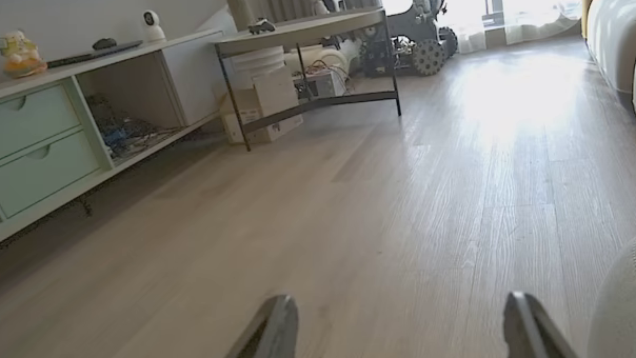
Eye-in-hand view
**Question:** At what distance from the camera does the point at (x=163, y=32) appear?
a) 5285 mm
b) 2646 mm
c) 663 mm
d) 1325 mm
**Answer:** b

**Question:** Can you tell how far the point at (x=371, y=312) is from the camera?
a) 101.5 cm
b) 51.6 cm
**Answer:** a

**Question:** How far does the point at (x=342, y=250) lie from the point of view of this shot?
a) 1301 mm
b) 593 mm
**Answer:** a

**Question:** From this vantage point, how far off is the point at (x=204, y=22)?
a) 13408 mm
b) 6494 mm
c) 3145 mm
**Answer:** c

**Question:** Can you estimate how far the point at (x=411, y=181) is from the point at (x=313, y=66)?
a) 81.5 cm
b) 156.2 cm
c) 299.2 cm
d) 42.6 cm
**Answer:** b

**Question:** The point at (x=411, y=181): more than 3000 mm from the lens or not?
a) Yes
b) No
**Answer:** b

